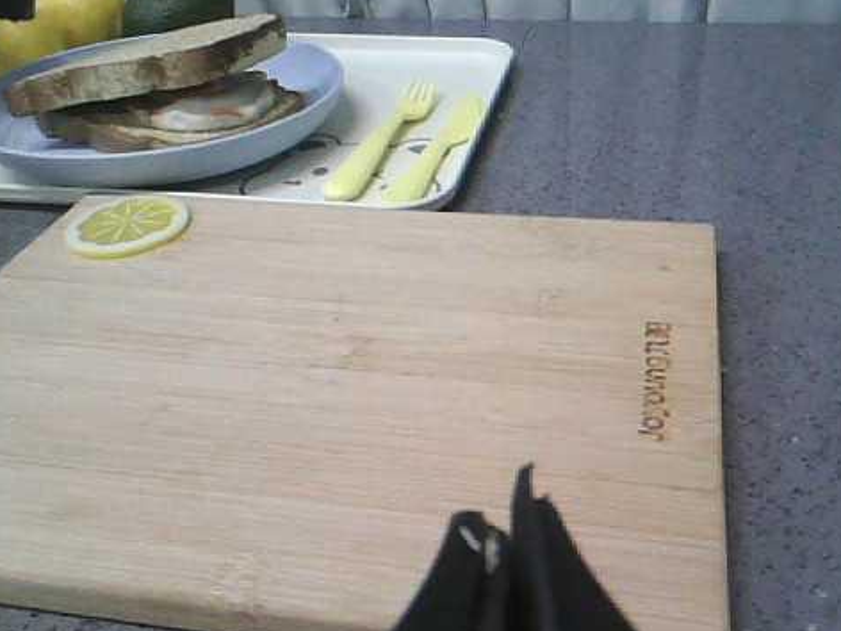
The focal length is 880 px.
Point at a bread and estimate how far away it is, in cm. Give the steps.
Pixel: (200, 52)
Edges: (2, 95), (285, 36)
Apparent size = sqrt((285 - 2)^2 + (95 - 36)^2) = 289 px
Real size ≈ 16.3 cm
Distance = focal length * real size / apparent size = 880 * 16.3 / 289 = 49.6 cm
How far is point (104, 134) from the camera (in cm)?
48.8
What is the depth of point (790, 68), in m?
0.627
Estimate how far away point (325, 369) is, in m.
0.344
